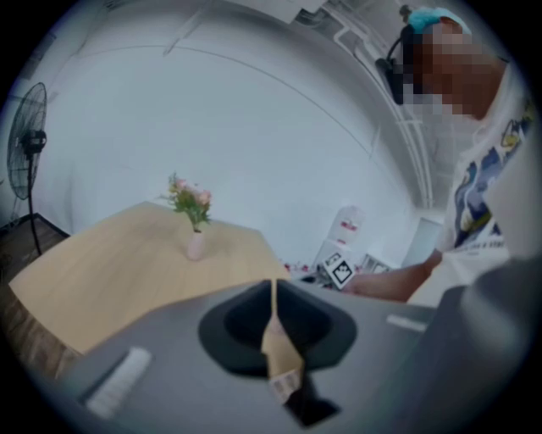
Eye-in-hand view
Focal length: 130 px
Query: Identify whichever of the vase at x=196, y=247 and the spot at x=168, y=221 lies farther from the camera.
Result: spot at x=168, y=221
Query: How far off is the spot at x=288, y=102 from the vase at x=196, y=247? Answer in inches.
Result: 51.6
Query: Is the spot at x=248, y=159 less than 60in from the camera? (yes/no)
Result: Yes
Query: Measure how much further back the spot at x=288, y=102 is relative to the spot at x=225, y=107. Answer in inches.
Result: 5.9
